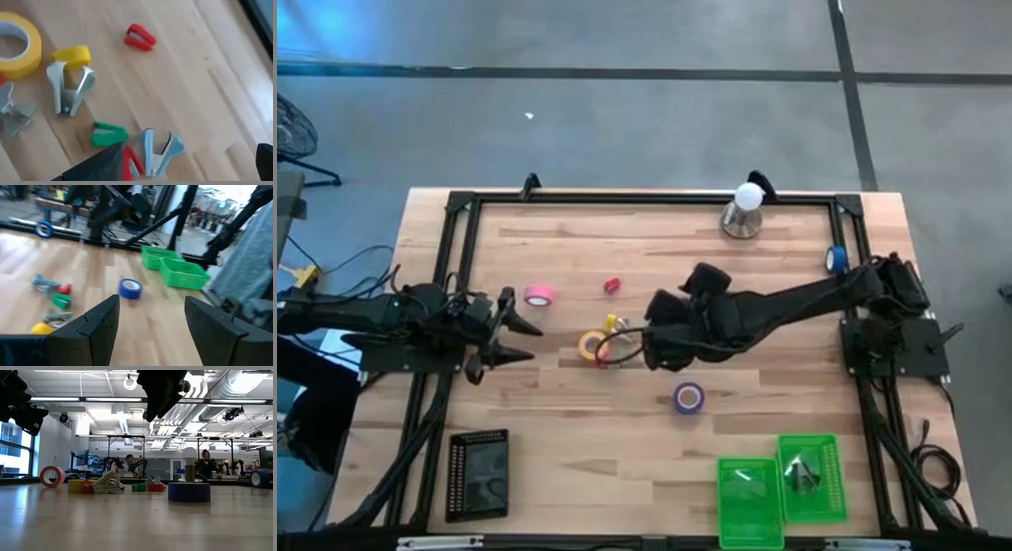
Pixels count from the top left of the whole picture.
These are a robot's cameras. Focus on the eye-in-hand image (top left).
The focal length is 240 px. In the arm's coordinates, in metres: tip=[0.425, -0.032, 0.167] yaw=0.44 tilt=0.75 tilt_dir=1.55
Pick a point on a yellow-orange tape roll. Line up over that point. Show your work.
Yellow-orange tape roll: pixel (3, 43)
Going straight down, the gripper lands at: (119, 170)
Offset right in the picture ≈ -0.132 m
Offset up in the picture ≈ 0.125 m
Picture right, in the arm's axes = (cos(yaw), sin(yaw)) = (cos(0.44), sin(0.44)) = (0.905, 0.426)
Picture up, in the arm's axes = (-sin(yaw), cos(yaw)) = (-0.426, 0.905)
Move = offset right × picture right + offset up × picture up = -0.132 × (0.905, 0.426) + 0.125 × (-0.426, 0.905) = (-0.173, 0.057) m
Target = tip + move = (0.425, -0.032) + (-0.173, 0.057) = (0.252, 0.025) m
Distance to move = √((-0.173)² + 0.057²) = 0.182 m
Lined up already (within 0.02 m)? 0.182 ≥ 0.02, so no
